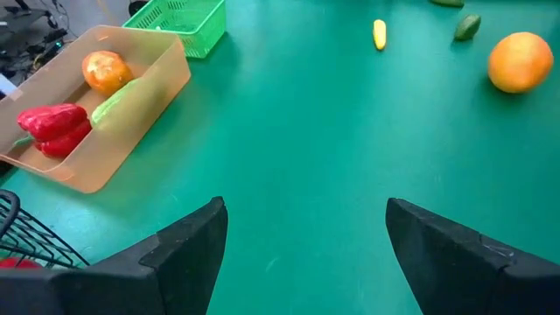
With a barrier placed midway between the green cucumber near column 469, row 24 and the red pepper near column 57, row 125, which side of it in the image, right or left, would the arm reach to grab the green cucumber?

Right

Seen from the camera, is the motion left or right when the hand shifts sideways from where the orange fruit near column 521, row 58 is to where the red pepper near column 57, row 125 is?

Left

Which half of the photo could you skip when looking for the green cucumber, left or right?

Left

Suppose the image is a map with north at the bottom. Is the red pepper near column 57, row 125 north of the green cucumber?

Yes

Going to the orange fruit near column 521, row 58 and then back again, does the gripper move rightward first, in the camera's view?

Yes

